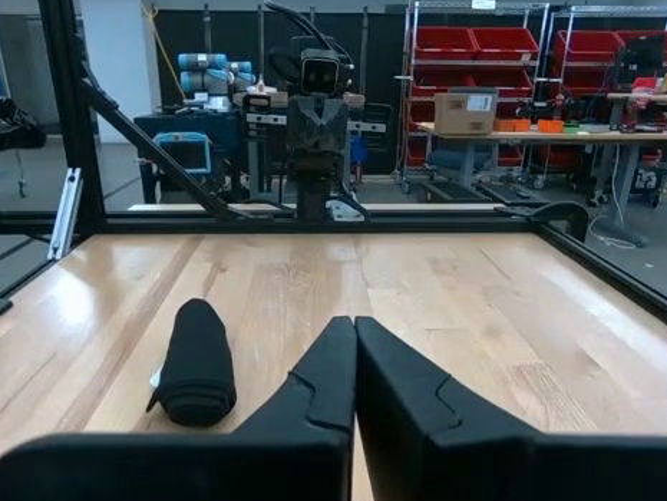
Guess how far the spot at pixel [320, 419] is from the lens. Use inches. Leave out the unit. 2.4
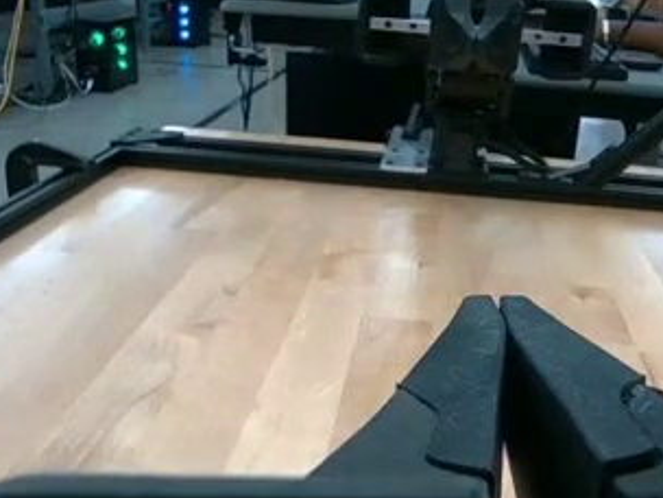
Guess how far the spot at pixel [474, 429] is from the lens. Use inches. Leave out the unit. 2.6
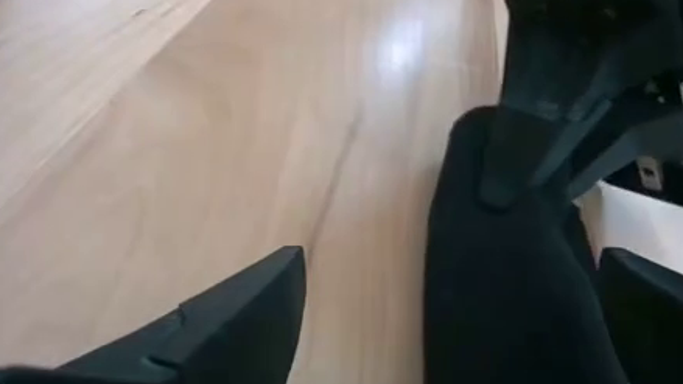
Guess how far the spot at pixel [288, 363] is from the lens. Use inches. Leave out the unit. 3.9
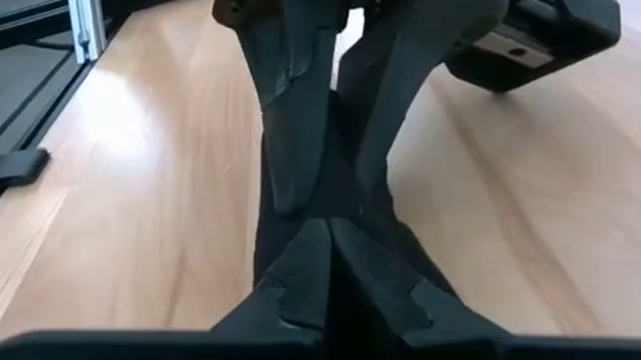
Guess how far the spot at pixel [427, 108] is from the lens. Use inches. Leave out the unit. 8.0
